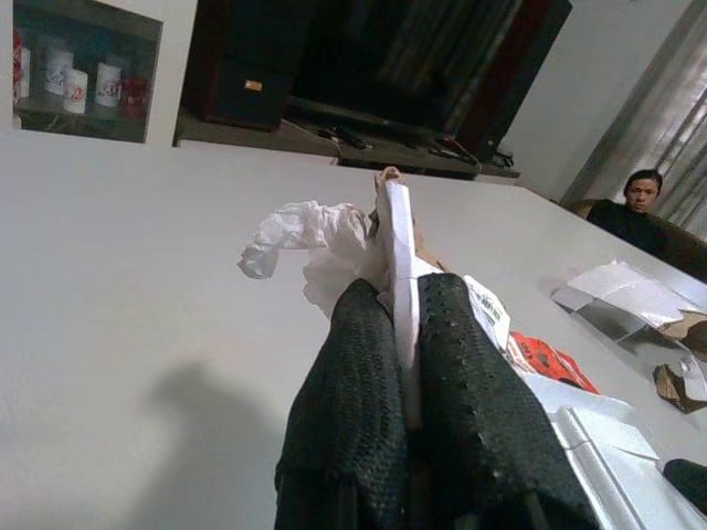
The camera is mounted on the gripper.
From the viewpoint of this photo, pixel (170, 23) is 86.2 cm away.
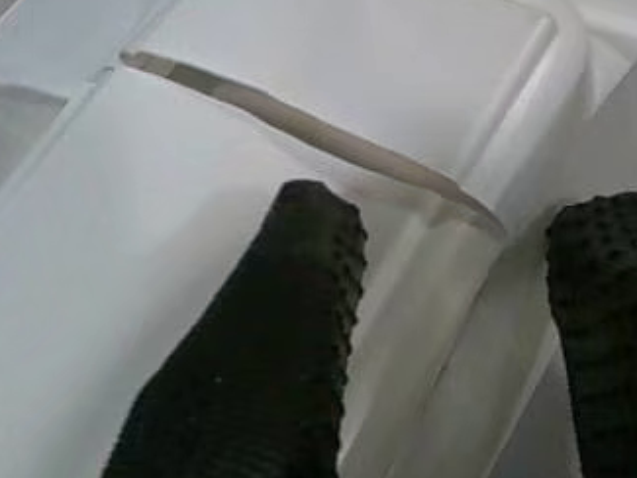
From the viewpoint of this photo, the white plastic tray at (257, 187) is 11.0 cm away.
